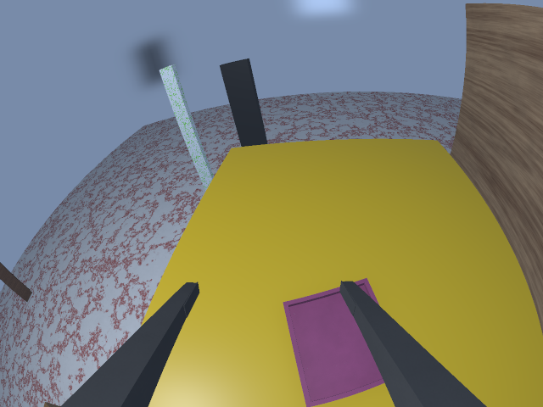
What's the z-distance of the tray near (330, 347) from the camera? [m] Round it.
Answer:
About 0.27 m
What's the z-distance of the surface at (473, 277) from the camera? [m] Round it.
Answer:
About 0.27 m
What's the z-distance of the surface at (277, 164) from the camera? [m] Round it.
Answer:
About 0.66 m
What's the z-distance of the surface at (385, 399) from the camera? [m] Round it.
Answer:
About 0.19 m
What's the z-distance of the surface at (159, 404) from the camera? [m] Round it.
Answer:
About 0.22 m
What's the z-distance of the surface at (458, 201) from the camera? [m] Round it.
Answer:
About 0.41 m
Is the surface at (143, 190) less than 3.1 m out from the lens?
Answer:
Yes
